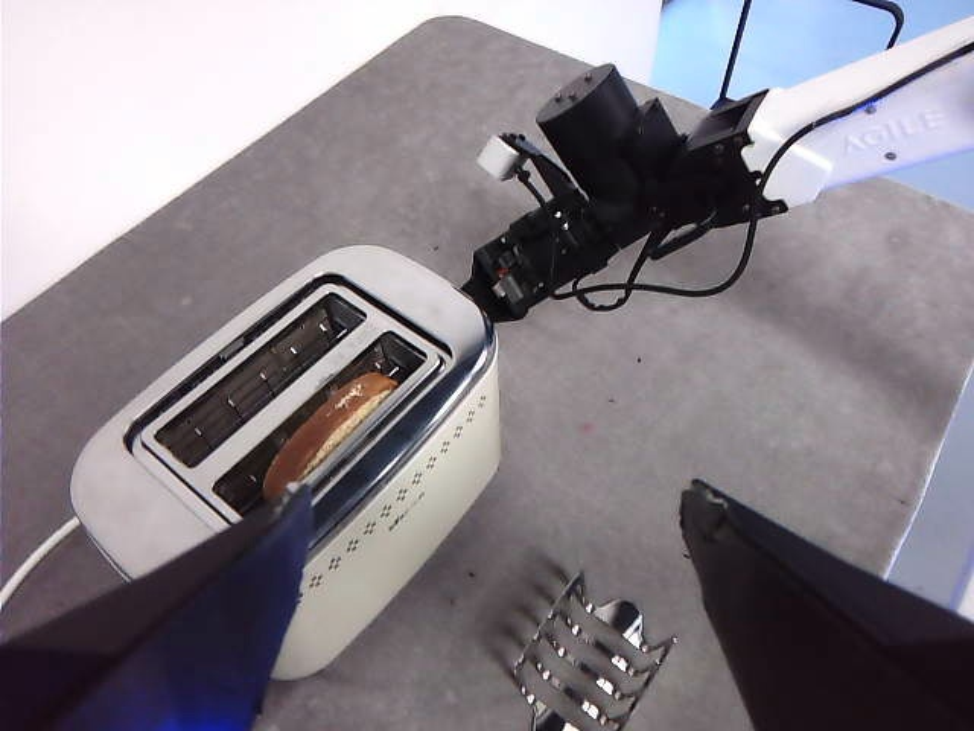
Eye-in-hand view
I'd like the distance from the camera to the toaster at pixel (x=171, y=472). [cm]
38.6 cm
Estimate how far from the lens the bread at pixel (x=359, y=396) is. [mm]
412 mm
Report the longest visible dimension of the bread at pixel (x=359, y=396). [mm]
95 mm
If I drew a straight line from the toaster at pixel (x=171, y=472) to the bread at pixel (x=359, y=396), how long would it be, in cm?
11.0 cm
